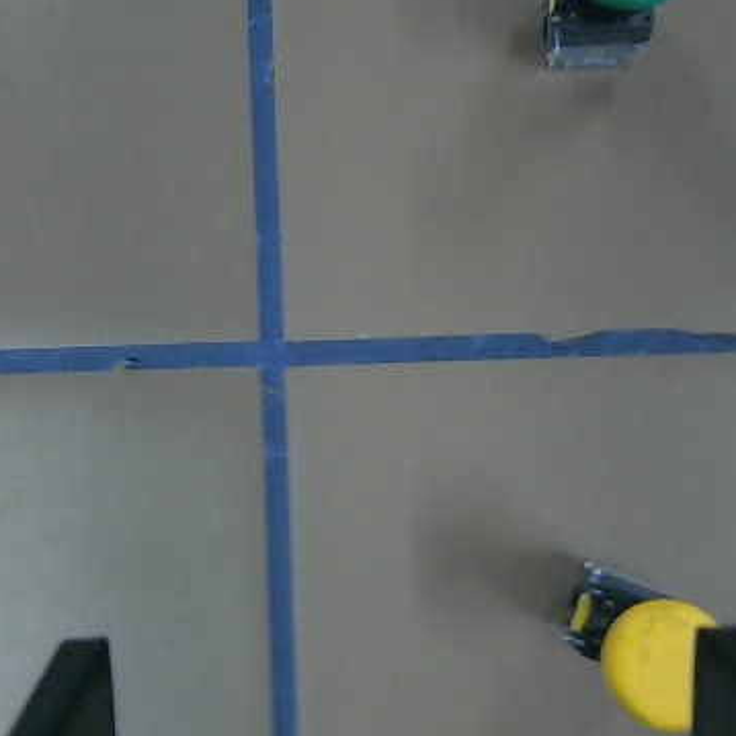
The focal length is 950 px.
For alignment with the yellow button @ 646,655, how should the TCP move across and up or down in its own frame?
The sideways and vertical offset from the gripper's axis to the yellow button @ 646,655 is 82 millimeters right and 56 millimeters down.
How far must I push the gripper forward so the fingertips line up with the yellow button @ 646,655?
Close to 115 millimeters.
